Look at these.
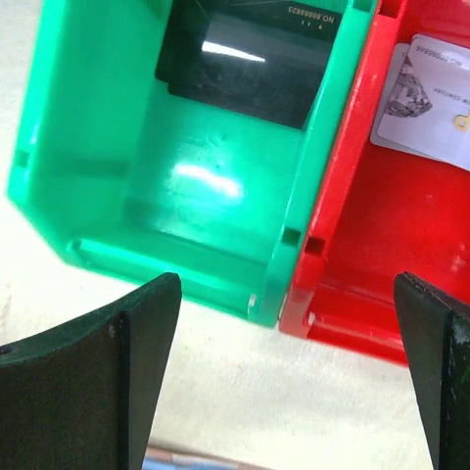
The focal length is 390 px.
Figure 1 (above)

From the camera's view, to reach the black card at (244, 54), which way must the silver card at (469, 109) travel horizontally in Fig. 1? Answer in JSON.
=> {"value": "left"}
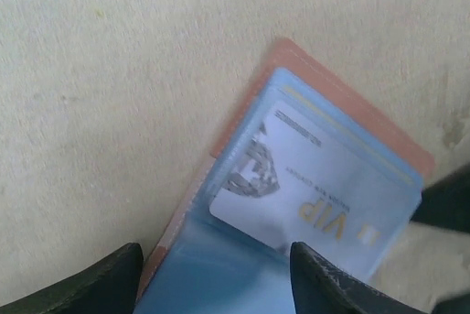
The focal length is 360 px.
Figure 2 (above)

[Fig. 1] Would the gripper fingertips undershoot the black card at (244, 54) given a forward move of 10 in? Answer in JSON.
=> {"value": false}
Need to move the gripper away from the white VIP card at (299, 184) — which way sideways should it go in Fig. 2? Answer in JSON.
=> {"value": "left"}
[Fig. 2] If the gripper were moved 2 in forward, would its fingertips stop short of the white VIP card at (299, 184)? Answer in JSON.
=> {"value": false}
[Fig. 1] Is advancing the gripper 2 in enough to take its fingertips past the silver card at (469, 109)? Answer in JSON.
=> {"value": false}
